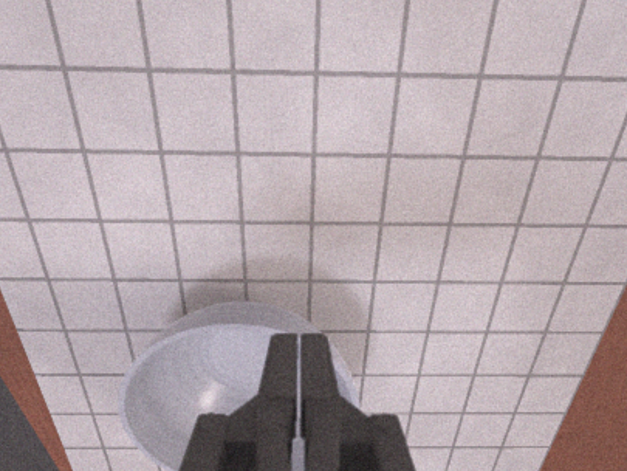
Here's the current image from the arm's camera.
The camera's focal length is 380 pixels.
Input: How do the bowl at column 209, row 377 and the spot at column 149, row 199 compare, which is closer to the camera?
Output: the spot at column 149, row 199
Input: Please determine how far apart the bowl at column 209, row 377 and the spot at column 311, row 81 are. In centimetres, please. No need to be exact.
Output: approximately 17 cm
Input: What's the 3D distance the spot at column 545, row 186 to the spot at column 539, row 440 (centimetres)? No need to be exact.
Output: approximately 19 cm
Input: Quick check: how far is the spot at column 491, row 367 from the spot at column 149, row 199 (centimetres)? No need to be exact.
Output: approximately 22 cm
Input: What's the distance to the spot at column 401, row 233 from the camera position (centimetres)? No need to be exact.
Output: approximately 19 cm
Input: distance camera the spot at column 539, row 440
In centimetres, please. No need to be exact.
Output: approximately 27 cm
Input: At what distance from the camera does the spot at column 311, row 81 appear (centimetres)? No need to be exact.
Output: approximately 15 cm
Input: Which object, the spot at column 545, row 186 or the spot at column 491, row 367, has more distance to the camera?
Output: the spot at column 491, row 367
